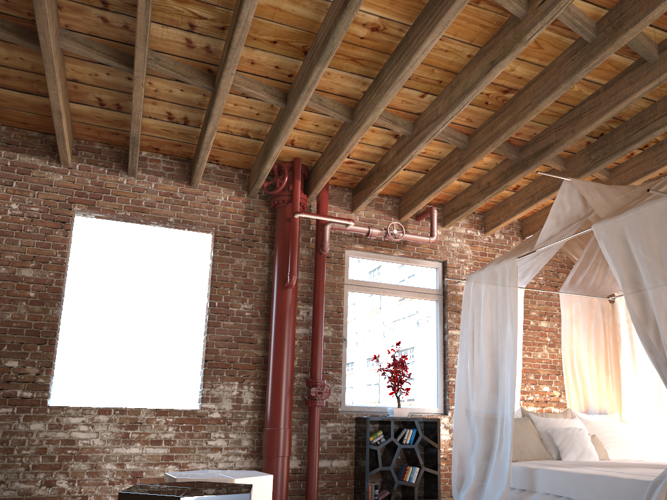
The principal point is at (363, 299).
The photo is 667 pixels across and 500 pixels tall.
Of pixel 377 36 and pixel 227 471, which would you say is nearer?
pixel 227 471

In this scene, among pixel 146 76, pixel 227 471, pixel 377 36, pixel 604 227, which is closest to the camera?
pixel 227 471

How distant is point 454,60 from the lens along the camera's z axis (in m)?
4.38

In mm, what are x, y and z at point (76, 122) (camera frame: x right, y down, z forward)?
(-2576, -1598, 5168)

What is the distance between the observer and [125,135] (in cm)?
539

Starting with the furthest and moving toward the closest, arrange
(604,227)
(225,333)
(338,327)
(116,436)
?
(338,327)
(225,333)
(116,436)
(604,227)

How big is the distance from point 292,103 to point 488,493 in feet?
11.3

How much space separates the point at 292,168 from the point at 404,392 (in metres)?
2.59

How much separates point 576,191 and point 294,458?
11.7 feet

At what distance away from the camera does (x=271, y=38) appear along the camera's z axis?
4130mm

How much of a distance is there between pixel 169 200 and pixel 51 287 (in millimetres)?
1350

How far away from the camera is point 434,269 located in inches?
270

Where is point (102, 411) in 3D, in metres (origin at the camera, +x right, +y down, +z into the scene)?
(-2.30, 1.00, 5.11)

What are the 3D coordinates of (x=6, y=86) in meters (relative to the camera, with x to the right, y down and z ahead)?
(-2.89, -1.73, 4.66)

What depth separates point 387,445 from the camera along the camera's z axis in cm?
604

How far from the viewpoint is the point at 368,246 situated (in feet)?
21.2

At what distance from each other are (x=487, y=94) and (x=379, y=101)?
0.99 metres

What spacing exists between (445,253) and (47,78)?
14.3ft

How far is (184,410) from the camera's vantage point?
17.6 ft

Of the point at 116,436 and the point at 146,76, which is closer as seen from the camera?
the point at 146,76

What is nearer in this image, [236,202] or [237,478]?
[237,478]

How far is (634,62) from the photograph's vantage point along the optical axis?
4.40 metres

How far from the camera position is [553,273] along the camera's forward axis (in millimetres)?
7425
